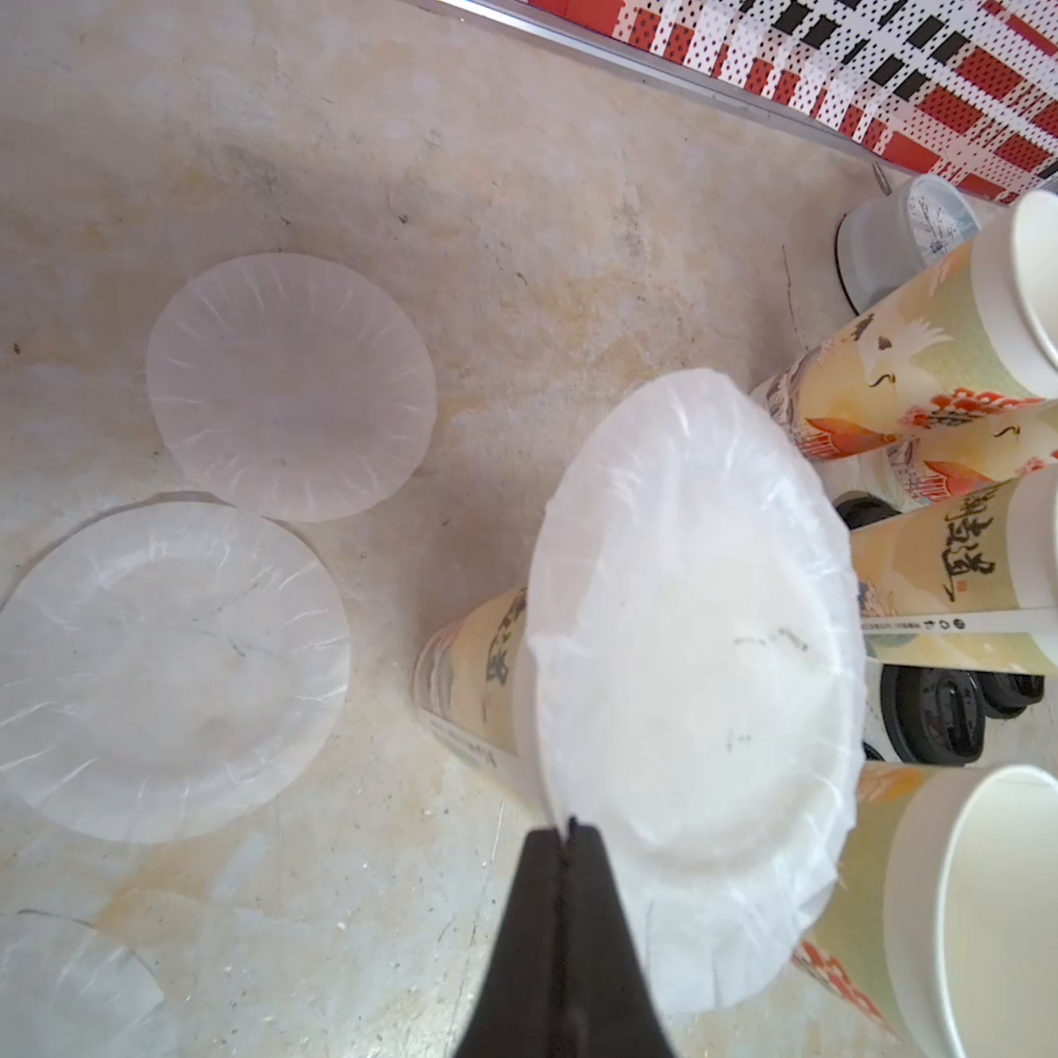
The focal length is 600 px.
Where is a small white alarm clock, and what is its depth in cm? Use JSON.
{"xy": [911, 229], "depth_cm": 43.2}
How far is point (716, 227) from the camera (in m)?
0.418
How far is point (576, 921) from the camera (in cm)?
7.2
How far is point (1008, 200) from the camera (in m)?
0.660
